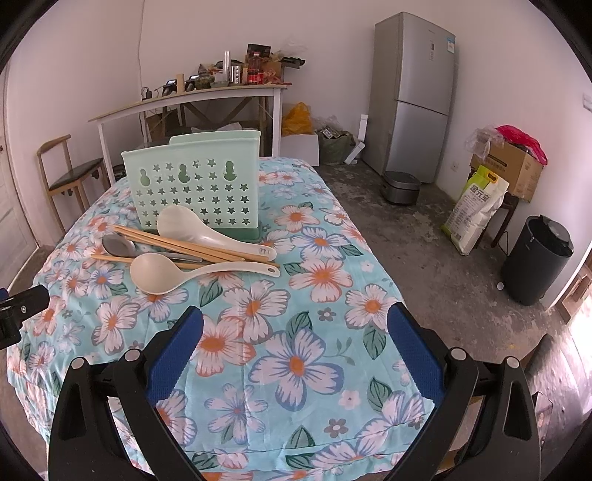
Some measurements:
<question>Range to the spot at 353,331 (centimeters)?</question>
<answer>19.8 centimeters.</answer>
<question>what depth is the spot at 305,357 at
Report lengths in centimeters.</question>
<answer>17.6 centimeters.</answer>
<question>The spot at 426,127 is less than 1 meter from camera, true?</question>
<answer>No.</answer>
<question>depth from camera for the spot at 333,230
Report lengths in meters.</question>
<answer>0.318 meters.</answer>
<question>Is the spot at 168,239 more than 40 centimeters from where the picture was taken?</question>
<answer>No.</answer>
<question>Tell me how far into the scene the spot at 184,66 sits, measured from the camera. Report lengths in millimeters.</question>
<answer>1564 millimeters.</answer>
